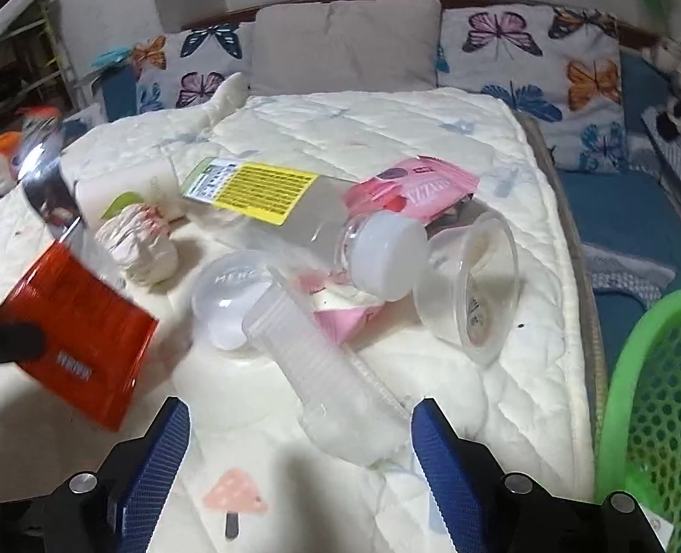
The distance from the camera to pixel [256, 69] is 1.100 m.
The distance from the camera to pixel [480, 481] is 0.076 m.
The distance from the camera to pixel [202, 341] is 0.205 m.
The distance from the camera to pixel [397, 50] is 0.945 m.
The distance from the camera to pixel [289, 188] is 0.191 m.
